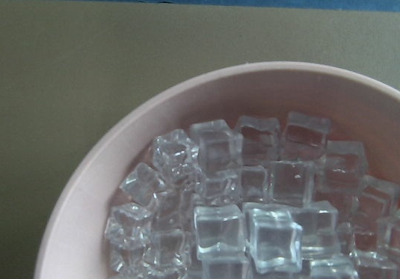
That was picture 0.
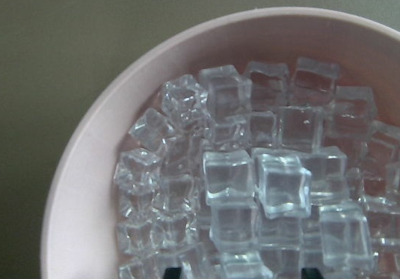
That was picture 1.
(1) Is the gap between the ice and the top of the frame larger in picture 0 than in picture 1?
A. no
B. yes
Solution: B.
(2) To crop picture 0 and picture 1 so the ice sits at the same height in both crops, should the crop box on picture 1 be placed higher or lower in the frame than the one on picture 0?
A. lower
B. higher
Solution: B.
